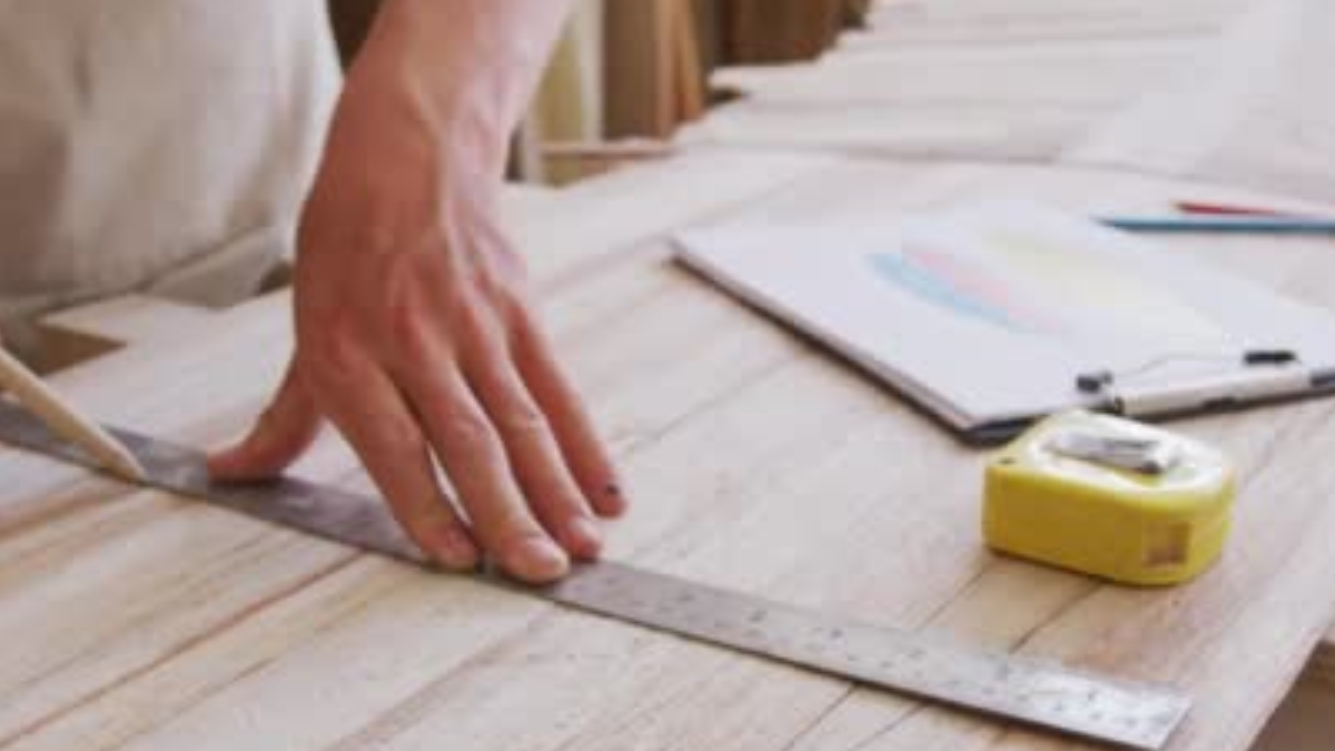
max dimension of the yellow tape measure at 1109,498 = 0.080m
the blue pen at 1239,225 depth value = 1.175m
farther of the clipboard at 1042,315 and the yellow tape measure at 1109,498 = The clipboard
